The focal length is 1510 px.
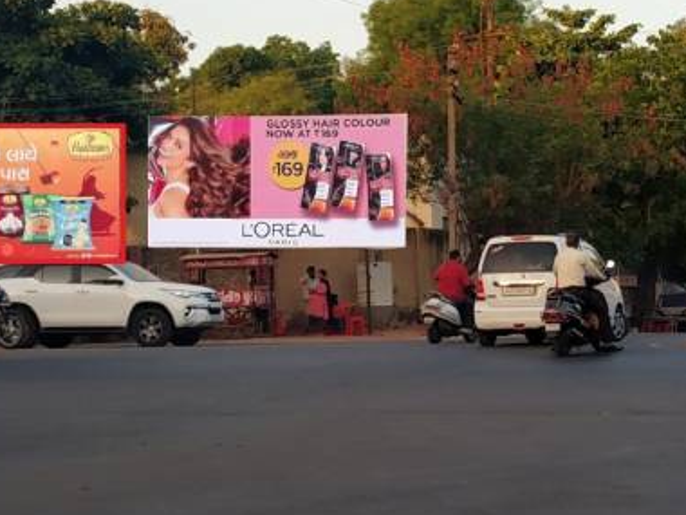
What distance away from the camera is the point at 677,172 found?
50.1 m

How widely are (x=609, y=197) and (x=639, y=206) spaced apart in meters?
1.62

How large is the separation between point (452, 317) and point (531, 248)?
4617 millimetres

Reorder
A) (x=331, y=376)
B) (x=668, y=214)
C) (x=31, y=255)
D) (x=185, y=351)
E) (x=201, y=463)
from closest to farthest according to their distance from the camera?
(x=201, y=463)
(x=331, y=376)
(x=185, y=351)
(x=31, y=255)
(x=668, y=214)

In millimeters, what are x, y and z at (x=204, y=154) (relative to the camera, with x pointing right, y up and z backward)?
(-3337, 2487, -36456)

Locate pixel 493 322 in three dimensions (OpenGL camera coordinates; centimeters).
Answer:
(227, -98, -2275)

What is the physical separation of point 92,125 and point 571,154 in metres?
14.3

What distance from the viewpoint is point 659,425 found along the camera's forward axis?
38.7ft

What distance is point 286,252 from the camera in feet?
128

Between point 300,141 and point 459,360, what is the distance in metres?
17.1

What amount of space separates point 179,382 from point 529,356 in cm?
515

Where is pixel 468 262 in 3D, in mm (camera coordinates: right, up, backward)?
(3417, -147, -41081)

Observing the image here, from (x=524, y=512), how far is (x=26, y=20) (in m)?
45.2

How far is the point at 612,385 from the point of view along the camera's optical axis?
15.4 metres

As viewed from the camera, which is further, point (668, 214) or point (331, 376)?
point (668, 214)

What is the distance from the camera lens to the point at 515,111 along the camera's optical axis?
1638 inches

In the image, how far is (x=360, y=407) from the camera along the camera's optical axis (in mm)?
13850

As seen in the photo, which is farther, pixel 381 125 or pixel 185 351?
pixel 381 125

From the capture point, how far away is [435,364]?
1919cm

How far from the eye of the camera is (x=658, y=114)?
1966 inches

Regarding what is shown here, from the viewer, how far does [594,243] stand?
49.4 metres

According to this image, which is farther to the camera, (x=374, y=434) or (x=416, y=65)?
(x=416, y=65)

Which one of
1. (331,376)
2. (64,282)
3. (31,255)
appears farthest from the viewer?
(31,255)
